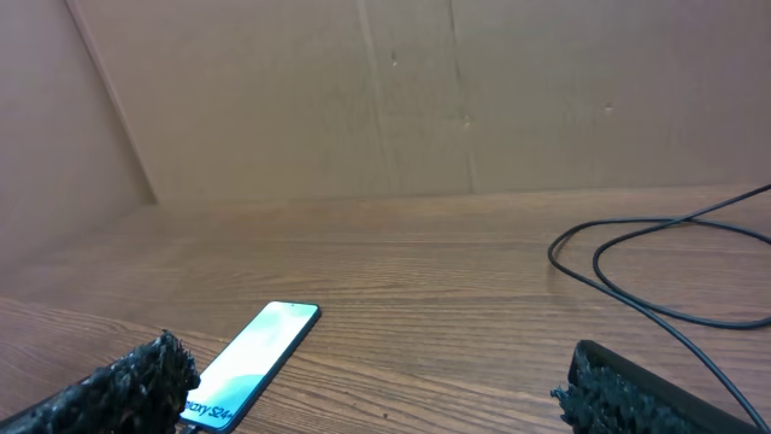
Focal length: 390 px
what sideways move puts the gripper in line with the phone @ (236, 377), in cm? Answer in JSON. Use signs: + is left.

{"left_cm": 13.6}

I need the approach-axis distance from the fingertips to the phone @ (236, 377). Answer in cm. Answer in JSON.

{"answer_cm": 19.3}

